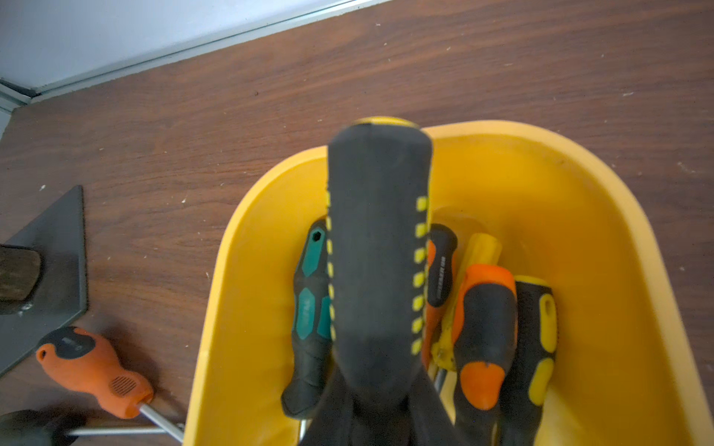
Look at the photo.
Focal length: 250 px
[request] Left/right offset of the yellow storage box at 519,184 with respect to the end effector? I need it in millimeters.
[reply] 67 millimeters right
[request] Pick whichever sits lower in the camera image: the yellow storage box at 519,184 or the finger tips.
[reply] the finger tips
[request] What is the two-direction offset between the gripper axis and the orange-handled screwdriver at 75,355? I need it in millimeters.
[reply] 214 millimeters left, then 68 millimeters down
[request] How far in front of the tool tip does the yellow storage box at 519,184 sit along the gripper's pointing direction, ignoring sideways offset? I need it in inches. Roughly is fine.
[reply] 2 inches
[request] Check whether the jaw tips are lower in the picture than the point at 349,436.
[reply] no
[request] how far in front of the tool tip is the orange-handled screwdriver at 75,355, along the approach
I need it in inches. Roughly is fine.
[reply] 2 inches
